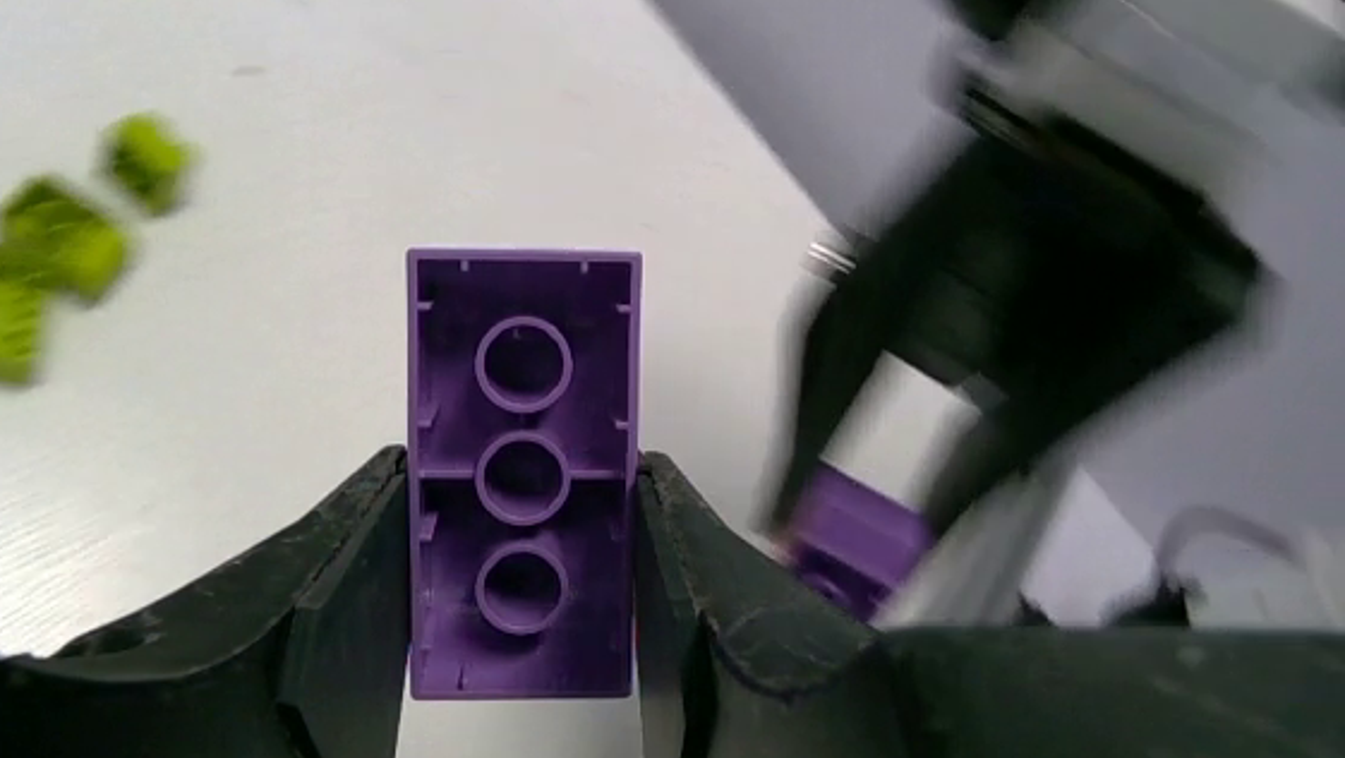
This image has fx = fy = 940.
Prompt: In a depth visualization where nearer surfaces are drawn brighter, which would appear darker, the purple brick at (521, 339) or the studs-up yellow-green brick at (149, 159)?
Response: the studs-up yellow-green brick

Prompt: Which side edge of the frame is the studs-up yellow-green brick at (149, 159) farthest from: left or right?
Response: right

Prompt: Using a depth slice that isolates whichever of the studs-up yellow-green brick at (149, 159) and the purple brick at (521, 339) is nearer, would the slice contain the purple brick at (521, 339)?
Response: yes

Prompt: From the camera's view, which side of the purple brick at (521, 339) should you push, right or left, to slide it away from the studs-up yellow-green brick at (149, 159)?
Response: left

